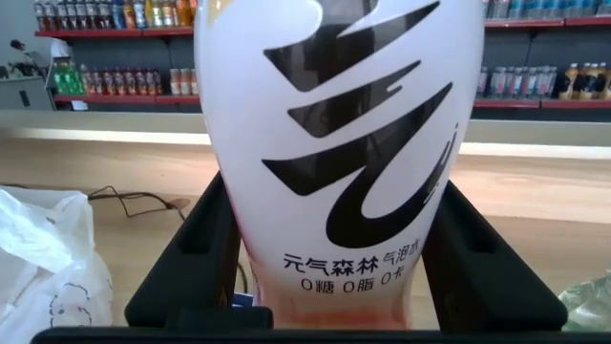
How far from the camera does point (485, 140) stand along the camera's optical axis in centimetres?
46.1

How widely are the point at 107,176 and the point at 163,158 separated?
6.36 inches

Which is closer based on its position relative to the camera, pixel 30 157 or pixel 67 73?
pixel 30 157

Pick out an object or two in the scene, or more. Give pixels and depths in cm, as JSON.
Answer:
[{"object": "bottle", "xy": [333, 143], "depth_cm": 6.3}]

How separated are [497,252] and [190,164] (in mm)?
656

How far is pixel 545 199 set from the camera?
55.7 centimetres

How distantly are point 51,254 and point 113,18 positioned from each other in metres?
2.094

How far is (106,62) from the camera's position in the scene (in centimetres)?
227.1

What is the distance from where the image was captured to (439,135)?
0.067 m

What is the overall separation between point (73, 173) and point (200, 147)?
0.339 meters

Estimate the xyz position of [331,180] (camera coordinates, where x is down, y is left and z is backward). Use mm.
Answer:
(1, -6, -67)

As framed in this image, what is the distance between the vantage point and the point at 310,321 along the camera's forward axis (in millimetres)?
93

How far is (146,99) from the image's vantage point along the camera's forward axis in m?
2.080

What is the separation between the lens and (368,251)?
7.8cm

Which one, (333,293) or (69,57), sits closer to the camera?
(333,293)

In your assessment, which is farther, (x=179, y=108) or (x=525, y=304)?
(x=179, y=108)

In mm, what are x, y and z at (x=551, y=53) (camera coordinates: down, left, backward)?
(-707, -1420, -1783)

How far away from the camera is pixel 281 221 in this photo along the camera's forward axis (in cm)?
7.6
